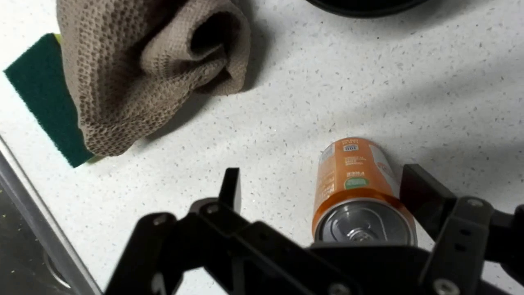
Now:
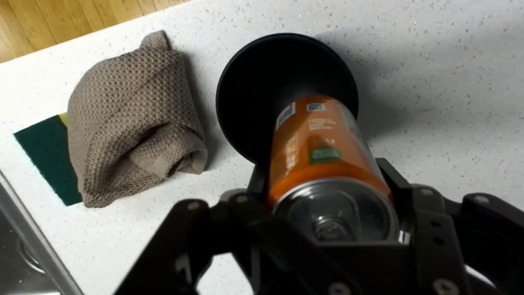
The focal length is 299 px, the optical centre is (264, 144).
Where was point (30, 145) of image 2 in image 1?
[24, 83]
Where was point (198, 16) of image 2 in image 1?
out of view
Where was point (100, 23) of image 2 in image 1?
hidden
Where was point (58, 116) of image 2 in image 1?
[52, 34]
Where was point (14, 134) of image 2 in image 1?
[5, 72]
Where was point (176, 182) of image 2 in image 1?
[210, 114]
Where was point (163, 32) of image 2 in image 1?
out of view
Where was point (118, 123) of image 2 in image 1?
out of view
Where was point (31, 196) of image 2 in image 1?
[35, 165]
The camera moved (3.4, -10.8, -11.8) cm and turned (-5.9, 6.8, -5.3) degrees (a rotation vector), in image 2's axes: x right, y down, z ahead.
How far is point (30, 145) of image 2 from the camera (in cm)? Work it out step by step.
Same point in image 1: (24, 83)
Lens distortion: small
With the camera's turn undone = (24, 83) rotated by (5.9, -6.8, 5.3) degrees = (-41, 14)
Disparity in y = 14 − 145 = -131 px
Pixels from centre = 14 − 144 = -130 px
Depth = (focal length × move down − pixels from centre × move ahead) ÷ disparity = (299 × (-10.8) − (-130) × (-11.8)) ÷ (-131) = (-3229.2 − 1534) ÷ (-131) = -4763.2 ÷ (-131) = 36.4 cm
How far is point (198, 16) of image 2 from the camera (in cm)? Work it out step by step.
Same point in image 1: out of view, so can't triangulate
Depth ≈ 29.3 cm
